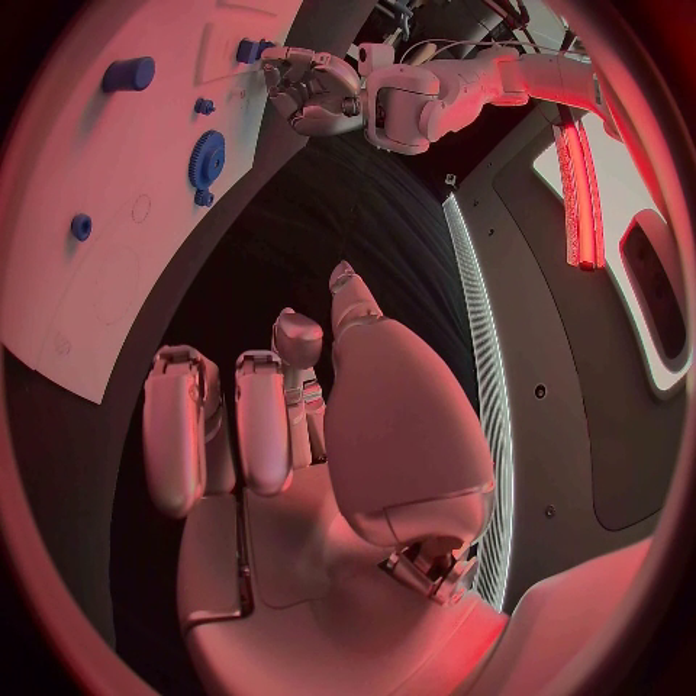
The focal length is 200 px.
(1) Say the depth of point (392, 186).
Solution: About 158.4 cm
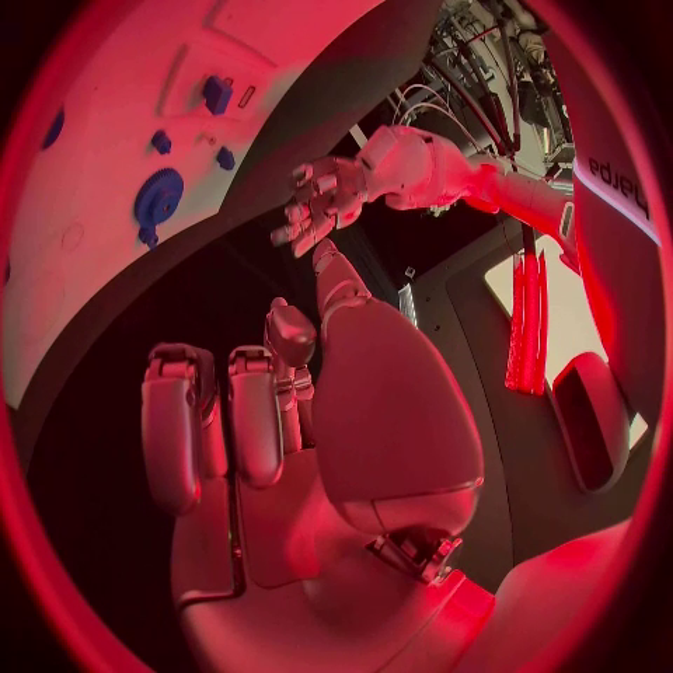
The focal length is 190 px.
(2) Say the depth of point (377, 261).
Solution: About 272.0 cm
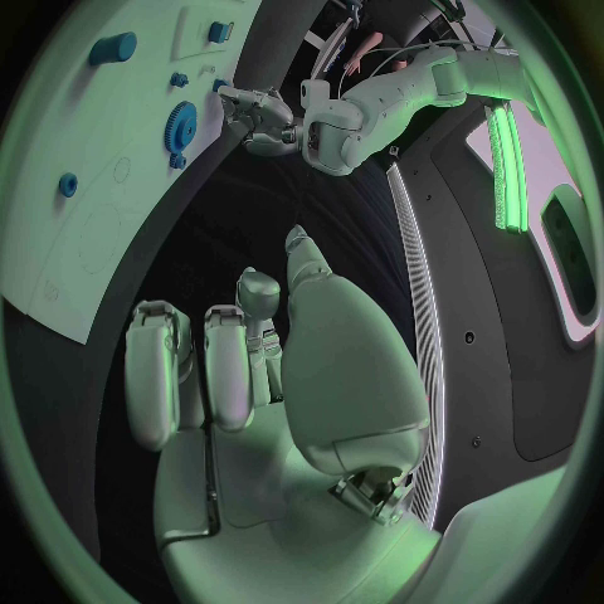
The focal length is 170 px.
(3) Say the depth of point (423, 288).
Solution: About 134.2 cm
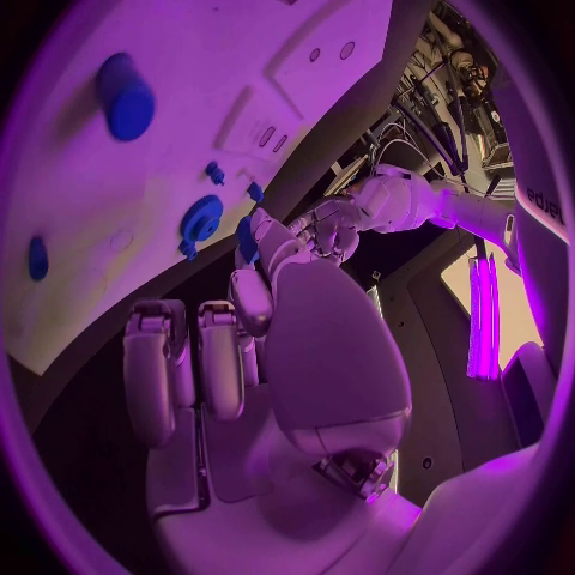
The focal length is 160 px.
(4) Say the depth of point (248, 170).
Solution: About 19.3 cm
